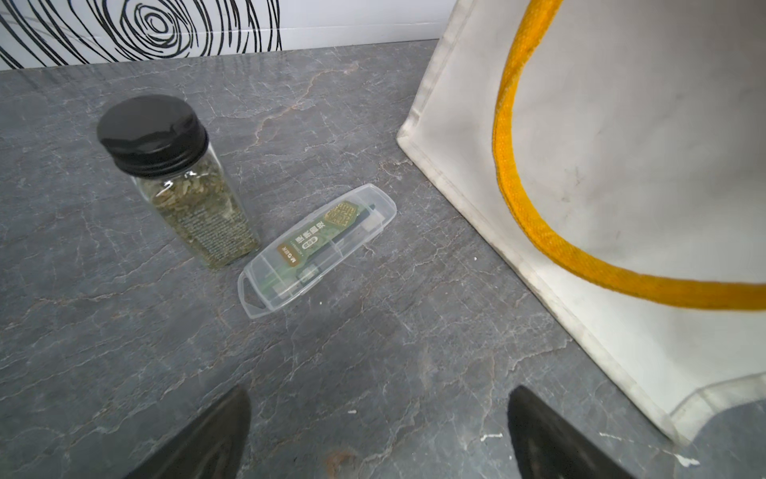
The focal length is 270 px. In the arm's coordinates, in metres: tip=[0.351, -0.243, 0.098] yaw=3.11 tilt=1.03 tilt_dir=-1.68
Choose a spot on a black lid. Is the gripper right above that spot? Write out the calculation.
Black lid: at (150, 130)
Where the gripper would land: (362, 406)
Offset right in the image ~ -0.110 m
Offset up in the image ~ 0.101 m
Image right, in the arm's axes = (cos(yaw), sin(yaw)) = (cos(3.11), sin(3.11)) = (-1.000, 0.032)
Image up, in the arm's axes = (-sin(yaw), cos(yaw)) = (-0.032, -1.000)
Move = offset right * image right + offset up * image up = -0.110 * (-1.000, 0.032) + 0.101 * (-0.032, -1.000) = (0.107, -0.105) m
Goal = tip + move = (0.351, -0.243) + (0.107, -0.105) = (0.458, -0.348) m
Length of the move = sqrt(0.107**2 + (-0.105)**2) = 0.150 m
Lined up (within 0.02 m)? 0.150 >= 0.02, so no
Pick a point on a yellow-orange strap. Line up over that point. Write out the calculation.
Yellow-orange strap: at (684, 293)
Where the gripper would land: (362, 406)
Offset right in the image ~ 0.155 m
Offset up in the image ~ 0.043 m
Image right, in the arm's axes = (cos(yaw), sin(yaw)) = (cos(3.11), sin(3.11)) = (-1.000, 0.032)
Image up, in the arm's axes = (-sin(yaw), cos(yaw)) = (-0.032, -1.000)
Move = offset right * image right + offset up * image up = 0.155 * (-1.000, 0.032) + 0.043 * (-0.032, -1.000) = (-0.156, -0.038) m
Goal = tip + move = (0.351, -0.243) + (-0.156, -0.038) = (0.195, -0.281) m
Length of the move = sqrt((-0.156)**2 + (-0.038)**2) = 0.161 m
Lined up already (within 0.02 m)? 0.161 >= 0.02, so no
